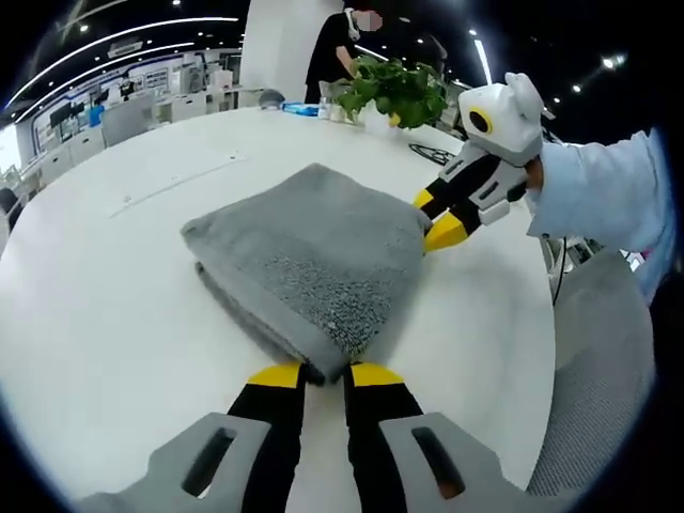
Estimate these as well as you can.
The depth at the surface at 275,77 is 222.4 centimetres.
distance from the surface at 275,77 to the surface at 329,217 is roughly 326.2 centimetres
The vector from the surface at 348,172 to the surface at 360,169 has a length of 3.5 centimetres.
Along the camera's viewing axis, the surface at 251,338 is 14.5 centimetres out.
Straight-line distance, the surface at 251,338 to the surface at 408,238: 14.3 centimetres.
